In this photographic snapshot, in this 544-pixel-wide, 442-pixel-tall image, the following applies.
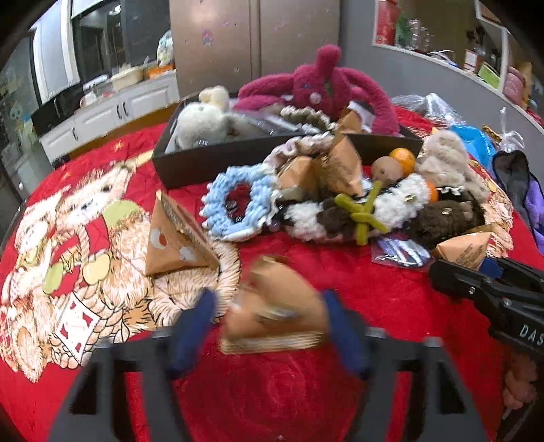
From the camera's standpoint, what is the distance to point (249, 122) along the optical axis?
185 mm

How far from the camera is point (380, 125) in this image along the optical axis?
230 mm

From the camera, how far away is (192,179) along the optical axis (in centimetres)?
18.5

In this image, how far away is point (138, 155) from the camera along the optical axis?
0.791 ft

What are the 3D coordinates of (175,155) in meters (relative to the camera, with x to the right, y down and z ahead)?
(-0.081, -0.069, 0.160)

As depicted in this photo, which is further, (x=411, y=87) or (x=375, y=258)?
(x=411, y=87)

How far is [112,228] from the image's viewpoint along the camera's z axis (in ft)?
0.512

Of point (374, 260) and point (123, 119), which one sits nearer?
point (374, 260)

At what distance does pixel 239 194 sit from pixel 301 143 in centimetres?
6.8

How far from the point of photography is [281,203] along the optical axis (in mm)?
140

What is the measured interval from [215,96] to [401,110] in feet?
1.540

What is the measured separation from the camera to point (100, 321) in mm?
103

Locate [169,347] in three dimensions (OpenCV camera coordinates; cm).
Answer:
(-3.7, 4.3, 6.5)

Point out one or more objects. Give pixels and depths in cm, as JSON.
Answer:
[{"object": "brown pyramid-shaped paper packet", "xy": [279, 306], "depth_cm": 9.3}, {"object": "white plush", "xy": [201, 126], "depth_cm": 17.2}, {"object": "magenta plush", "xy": [320, 88], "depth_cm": 22.4}, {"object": "black tray", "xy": [211, 163], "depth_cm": 17.7}]

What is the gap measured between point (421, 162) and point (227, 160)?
0.212 meters

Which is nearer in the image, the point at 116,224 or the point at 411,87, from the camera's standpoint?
the point at 116,224

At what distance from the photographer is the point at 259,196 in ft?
0.433

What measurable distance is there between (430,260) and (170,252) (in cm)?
19.2
